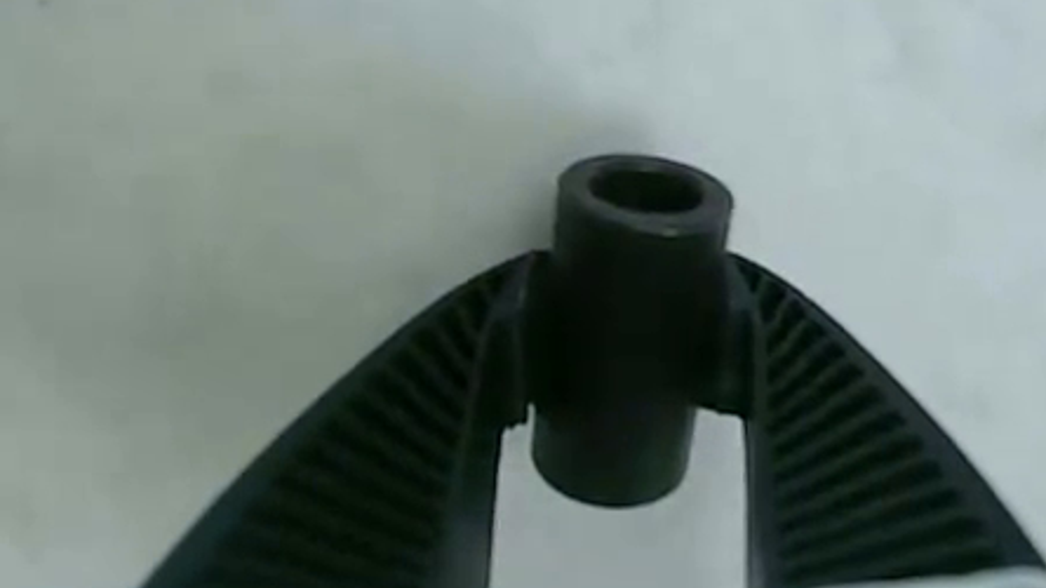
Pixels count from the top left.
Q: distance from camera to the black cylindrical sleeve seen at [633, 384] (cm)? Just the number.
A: 11.5
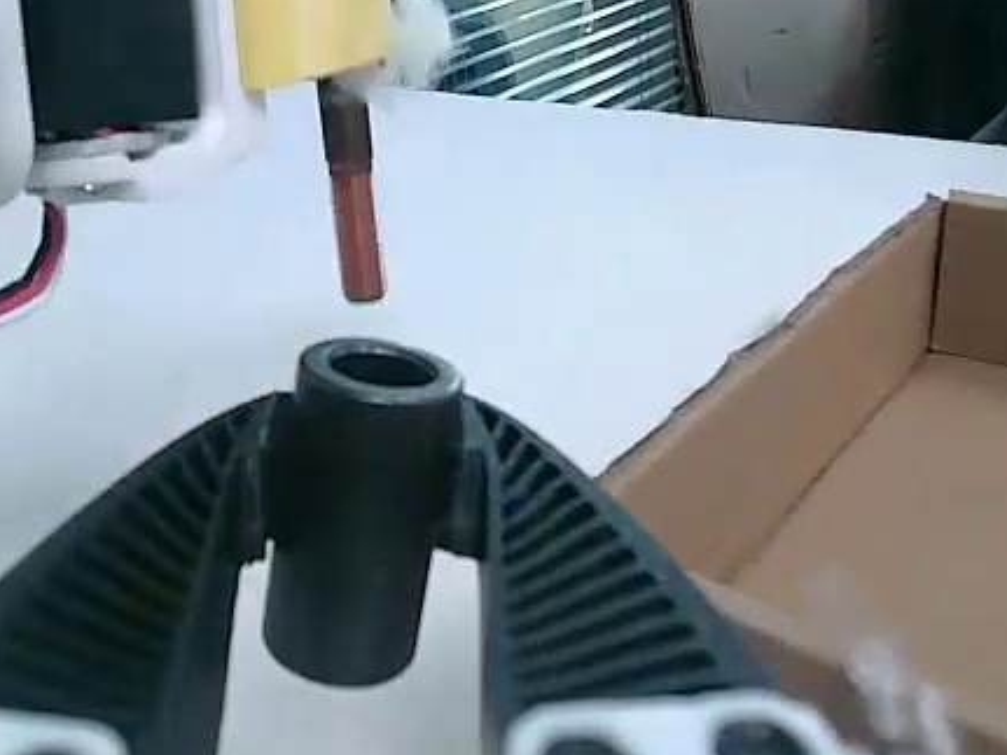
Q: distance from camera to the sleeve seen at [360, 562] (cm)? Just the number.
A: 11.4
